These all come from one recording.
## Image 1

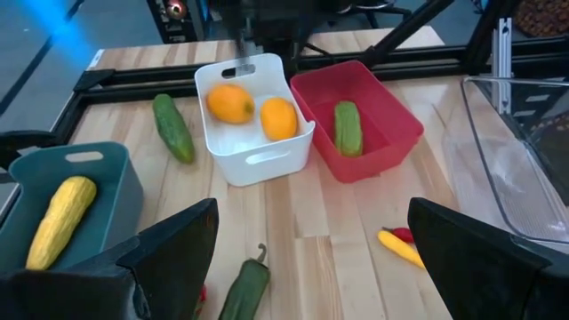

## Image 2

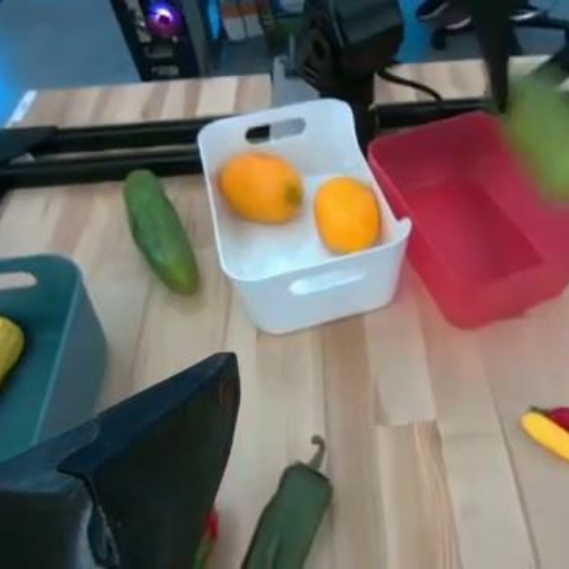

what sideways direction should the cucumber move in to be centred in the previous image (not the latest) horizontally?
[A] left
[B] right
B
